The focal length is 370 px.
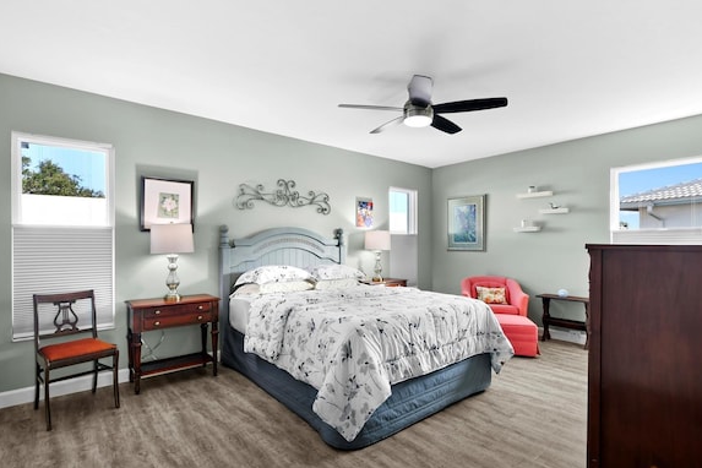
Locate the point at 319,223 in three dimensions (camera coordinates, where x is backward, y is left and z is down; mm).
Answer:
(-5306, 457, -151)

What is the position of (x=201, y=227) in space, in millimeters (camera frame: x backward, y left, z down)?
(-4194, 1693, -78)

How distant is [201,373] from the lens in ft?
12.8

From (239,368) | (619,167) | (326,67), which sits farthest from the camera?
(619,167)

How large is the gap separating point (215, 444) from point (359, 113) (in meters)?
3.31

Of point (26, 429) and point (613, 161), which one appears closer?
point (26, 429)

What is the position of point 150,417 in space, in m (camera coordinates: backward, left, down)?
(-2.91, 1.57, 1.43)

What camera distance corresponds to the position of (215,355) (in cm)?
376

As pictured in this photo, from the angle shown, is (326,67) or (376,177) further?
(376,177)

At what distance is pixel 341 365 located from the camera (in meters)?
2.44

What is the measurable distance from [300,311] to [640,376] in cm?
229

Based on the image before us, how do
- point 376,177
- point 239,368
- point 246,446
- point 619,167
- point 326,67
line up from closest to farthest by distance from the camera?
point 246,446
point 326,67
point 239,368
point 619,167
point 376,177

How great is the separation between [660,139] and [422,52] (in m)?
3.52

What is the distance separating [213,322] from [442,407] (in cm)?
233

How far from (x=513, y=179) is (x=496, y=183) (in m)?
0.28

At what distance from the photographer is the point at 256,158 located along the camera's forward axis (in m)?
4.67

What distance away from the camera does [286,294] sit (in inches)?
152

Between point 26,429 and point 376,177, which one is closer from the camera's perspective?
point 26,429

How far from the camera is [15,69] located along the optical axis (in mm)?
3026

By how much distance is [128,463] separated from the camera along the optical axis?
7.54ft

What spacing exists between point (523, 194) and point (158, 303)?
504 centimetres

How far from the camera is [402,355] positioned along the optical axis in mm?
2730

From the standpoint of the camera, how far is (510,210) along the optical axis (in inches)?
230
